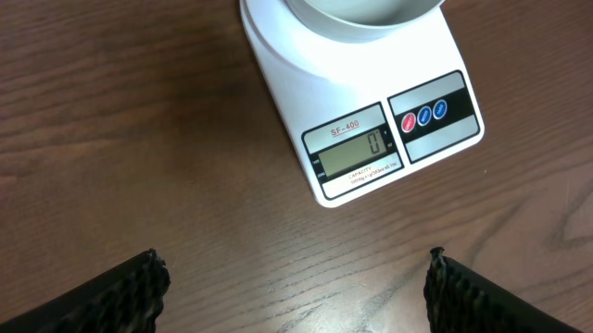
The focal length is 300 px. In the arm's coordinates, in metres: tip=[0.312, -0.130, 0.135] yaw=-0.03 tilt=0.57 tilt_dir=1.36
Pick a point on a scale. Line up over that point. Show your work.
Scale: at (375, 97)
Going straight down, the gripper lands at: (276, 228)
Gap right in the picture ≈ 0.073 m
Gap up in the picture ≈ 0.101 m
Picture right, in the arm's axes = (cos(yaw), sin(yaw)) = (cos(-0.03), sin(-0.03)) = (1.000, -0.030)
Picture up, in the arm's axes = (-sin(yaw), cos(yaw)) = (0.030, 1.000)
Move = gap right × picture right + gap up × picture up = 0.073 × (1.000, -0.030) + 0.101 × (0.030, 1.000) = (0.076, 0.099) m
Goal = tip + move = (0.312, -0.130) + (0.076, 0.099) = (0.388, -0.031) m
Distance to move = √(0.076² + 0.099²) = 0.125 m
Already lined up (within 0.02 m)? 0.125 ≥ 0.02, so no
